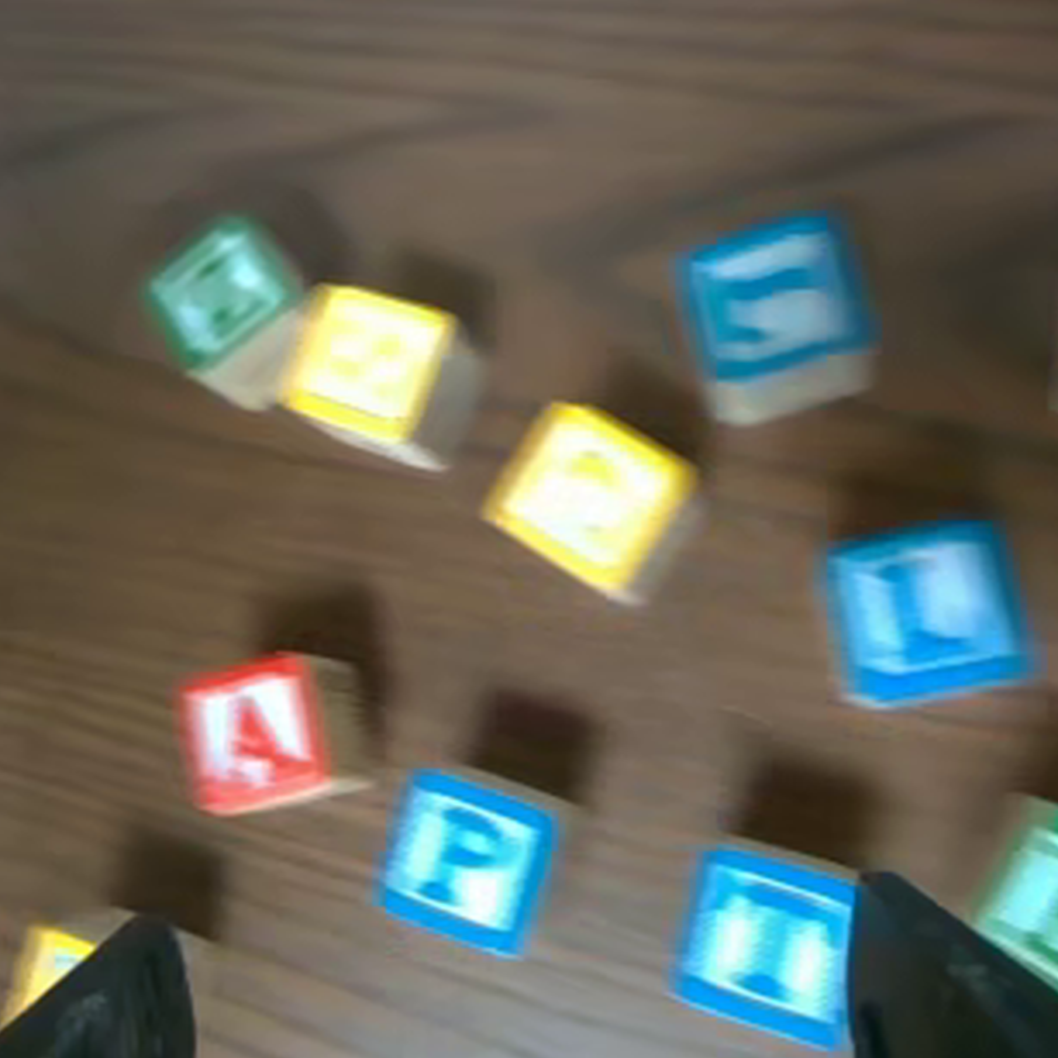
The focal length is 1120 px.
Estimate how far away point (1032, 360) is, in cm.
23.9
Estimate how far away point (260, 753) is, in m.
0.241
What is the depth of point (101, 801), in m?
0.283
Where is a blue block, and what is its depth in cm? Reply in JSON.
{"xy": [759, 970], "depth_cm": 20.8}
